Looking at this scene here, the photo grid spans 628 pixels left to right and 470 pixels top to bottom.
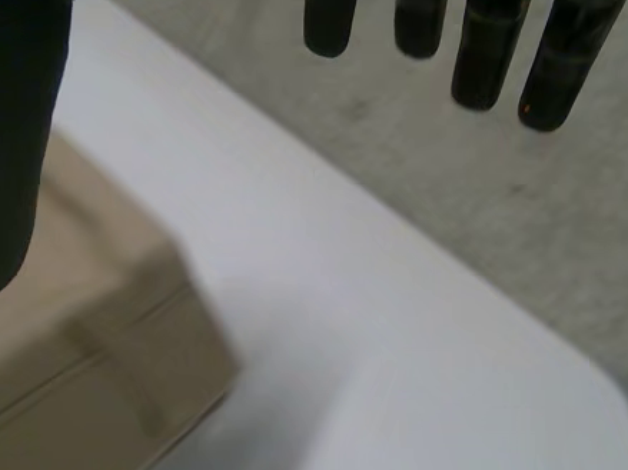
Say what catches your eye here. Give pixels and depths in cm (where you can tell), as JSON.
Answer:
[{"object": "white counter", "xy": [414, 453], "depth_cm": 32.4}, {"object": "tan shorts", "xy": [0, 395]}]

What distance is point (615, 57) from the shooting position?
0.570 m

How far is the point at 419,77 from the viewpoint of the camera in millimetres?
633

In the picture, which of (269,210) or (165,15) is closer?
(269,210)

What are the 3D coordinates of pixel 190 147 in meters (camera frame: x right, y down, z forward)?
(-0.111, -0.079, 0.510)

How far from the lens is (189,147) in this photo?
510mm

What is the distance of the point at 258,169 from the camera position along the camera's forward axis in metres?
0.555

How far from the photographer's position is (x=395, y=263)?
54.8cm

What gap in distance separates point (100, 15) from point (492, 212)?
1.656ft

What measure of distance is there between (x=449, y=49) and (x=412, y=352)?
354 millimetres

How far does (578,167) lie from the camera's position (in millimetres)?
610

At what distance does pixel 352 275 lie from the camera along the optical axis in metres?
0.473

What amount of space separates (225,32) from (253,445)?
1.803 feet

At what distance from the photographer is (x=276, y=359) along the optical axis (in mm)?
327

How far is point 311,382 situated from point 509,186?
407mm

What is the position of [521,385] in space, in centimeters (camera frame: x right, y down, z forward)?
(18.0, 13.0, 48.6)

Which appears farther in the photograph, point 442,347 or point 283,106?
point 283,106

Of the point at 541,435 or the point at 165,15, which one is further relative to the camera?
the point at 165,15
